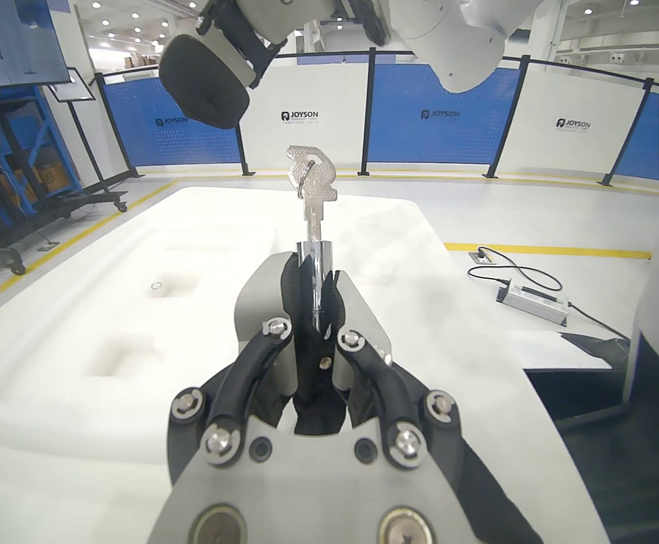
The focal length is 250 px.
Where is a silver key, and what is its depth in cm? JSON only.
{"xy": [312, 176], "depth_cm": 12.2}
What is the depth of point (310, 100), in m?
2.55
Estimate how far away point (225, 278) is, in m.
0.28
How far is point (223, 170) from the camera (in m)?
3.07
